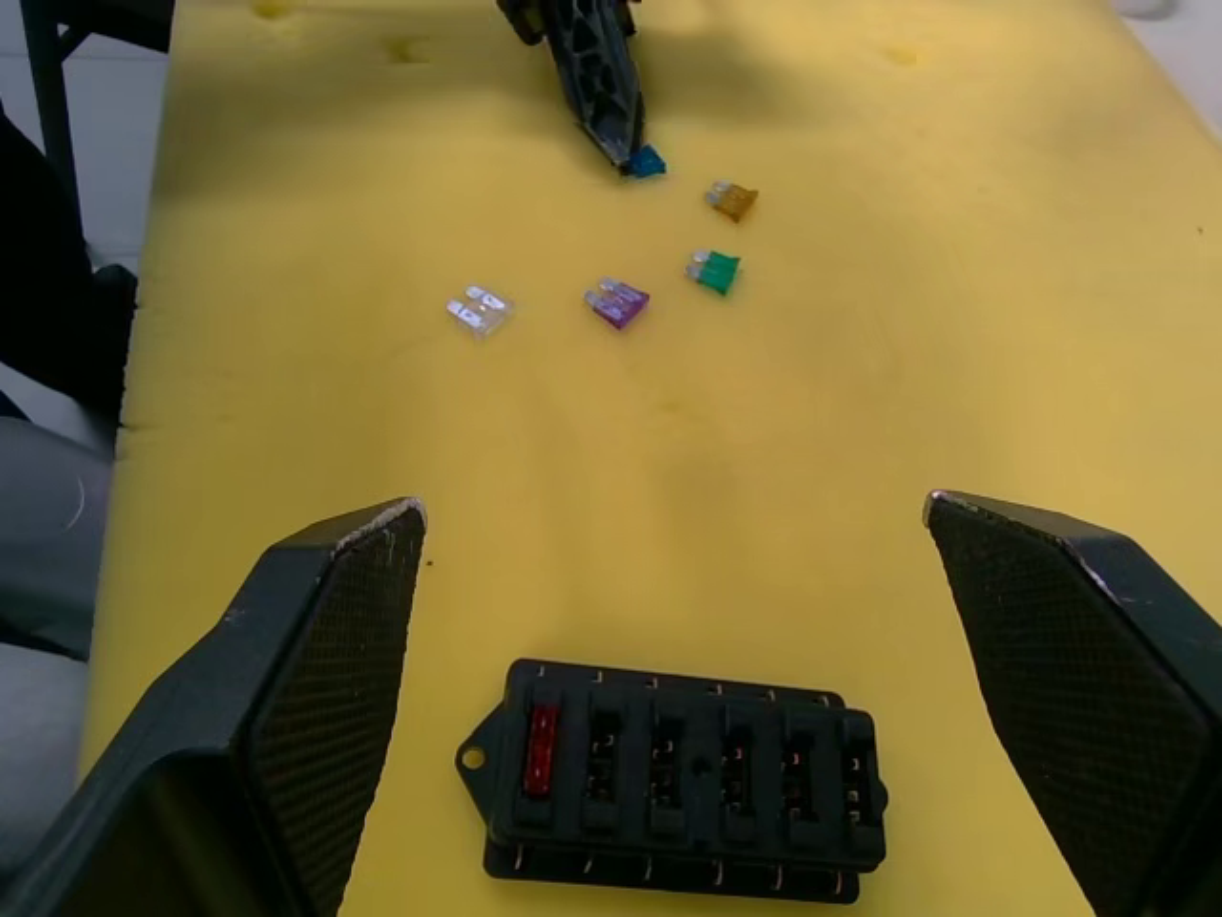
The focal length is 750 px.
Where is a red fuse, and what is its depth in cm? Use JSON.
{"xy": [543, 747], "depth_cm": 17.0}
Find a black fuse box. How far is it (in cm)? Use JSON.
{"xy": [678, 776], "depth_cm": 17.0}
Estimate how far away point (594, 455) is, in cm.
23.5
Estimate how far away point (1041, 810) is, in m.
0.079
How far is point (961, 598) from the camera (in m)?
0.097
